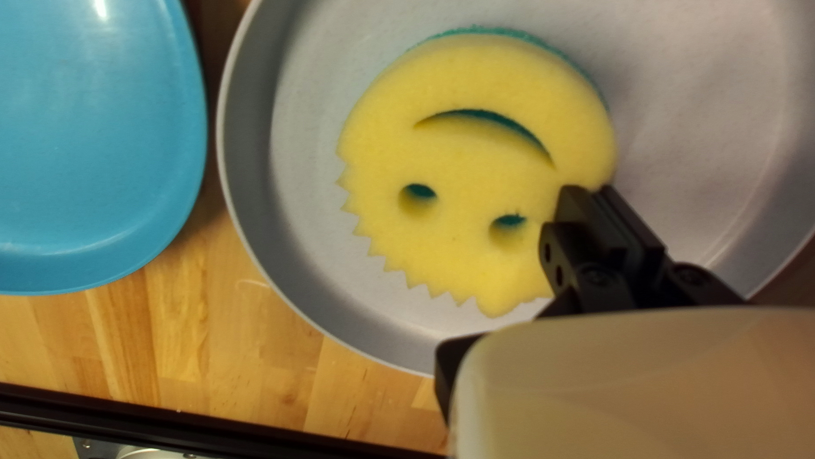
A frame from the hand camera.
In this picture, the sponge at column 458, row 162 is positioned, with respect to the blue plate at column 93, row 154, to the right.
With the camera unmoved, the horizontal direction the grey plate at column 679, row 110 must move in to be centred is left.
